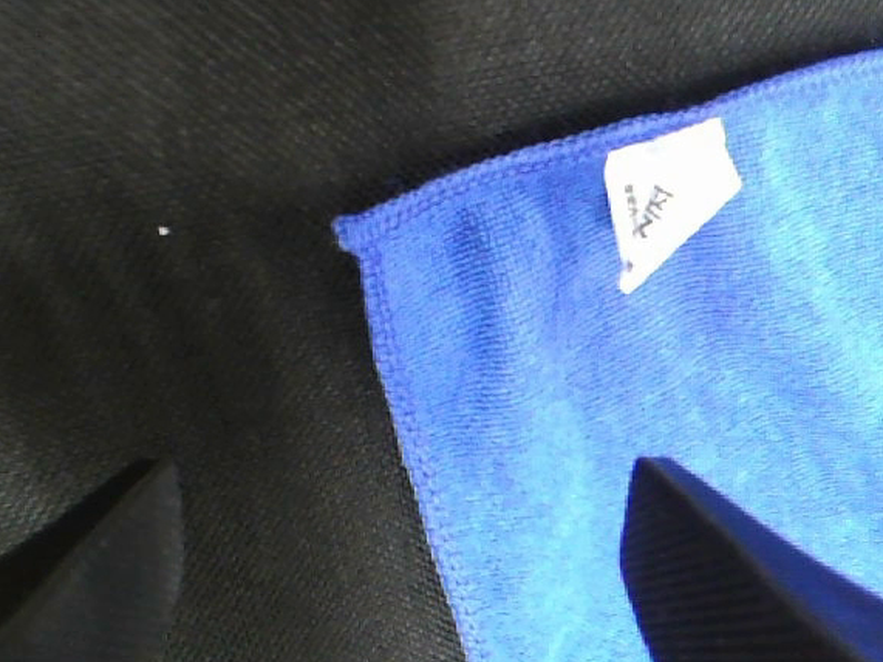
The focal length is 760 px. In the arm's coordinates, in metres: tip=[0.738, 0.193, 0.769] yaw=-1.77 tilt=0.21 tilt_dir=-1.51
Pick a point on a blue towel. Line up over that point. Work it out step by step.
Blue towel: at (532, 378)
Spot straight below the gripper: (362, 410)
Offset right in the image ≈ 0.038 m
Offset up in the image ≈ 0.005 m
Image right, in the arm's axes = (cos(yaw), sin(yaw)) = (cos(-1.77), sin(-1.77)) = (-0.198, -0.980)
Image up, in the arm's axes = (-sin(yaw), cos(yaw)) = (0.980, -0.198)
Move = offset right × image right + offset up × image up = 0.038 × (-0.198, -0.980) + 0.005 × (0.980, -0.198) = (-0.003, -0.038) m
Target = tip + move = (0.738, 0.193) + (-0.003, -0.038) = (0.735, 0.155) m
Length of the move = √((-0.003)² + (-0.038)²) = 0.038 m
Lined up before the move (within 0.02 m)? 0.038 ≥ 0.02, so no
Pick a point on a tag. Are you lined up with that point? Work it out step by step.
Tag: at (670, 183)
Spot straight below the gripper: (362, 410)
Offset right in the image ≈ 0.064 m
Offset up in the image ≈ 0.046 m
Image right, in the arm's axes = (cos(yaw), sin(yaw)) = (cos(-1.77), sin(-1.77)) = (-0.198, -0.980)
Image up, in the arm's axes = (-sin(yaw), cos(yaw)) = (0.980, -0.198)
Move = offset right × image right + offset up × image up = 0.064 × (-0.198, -0.980) + 0.046 × (0.980, -0.198) = (0.032, -0.072) m
Target = tip + move = (0.738, 0.193) + (0.032, -0.072) = (0.770, 0.121) m
Length of the move = √(0.032² + (-0.072)²) = 0.079 m
Lined up (within 0.02 m)? 0.079 ≥ 0.02, so no
